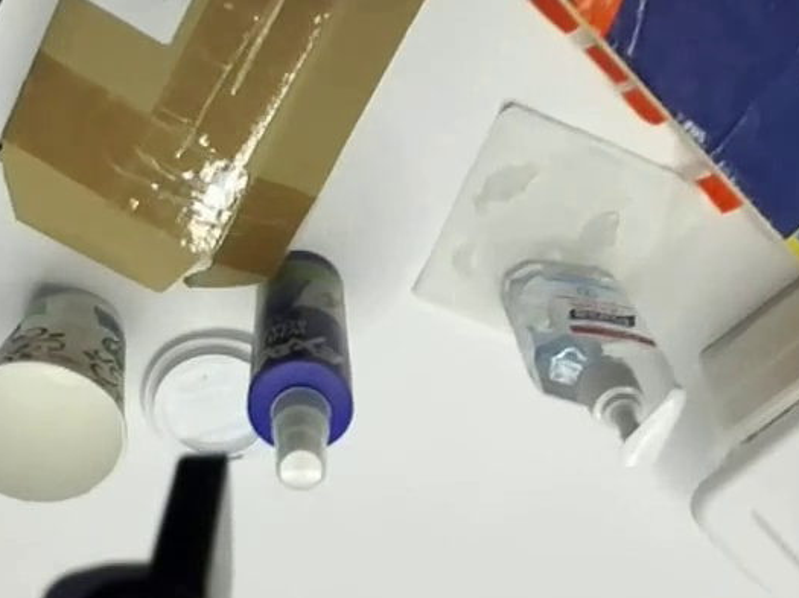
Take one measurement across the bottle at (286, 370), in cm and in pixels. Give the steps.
Actual size ≈ 4.5 cm
Edge pixels: (253, 370), (349, 370)
Size in pixels = 349 - 253 = 96 px
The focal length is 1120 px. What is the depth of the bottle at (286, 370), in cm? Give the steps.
Depth = focal length × actual size / size in pixels = 1120 × 4.5 / 96 = 52.5 cm
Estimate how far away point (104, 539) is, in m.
0.729
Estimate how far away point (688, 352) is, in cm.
67.3
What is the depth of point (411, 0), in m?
0.528
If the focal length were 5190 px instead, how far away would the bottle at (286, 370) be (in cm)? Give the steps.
Depth = focal length × actual size / size in pixels = 5190 × 4.5 / 96 = 243.3 cm
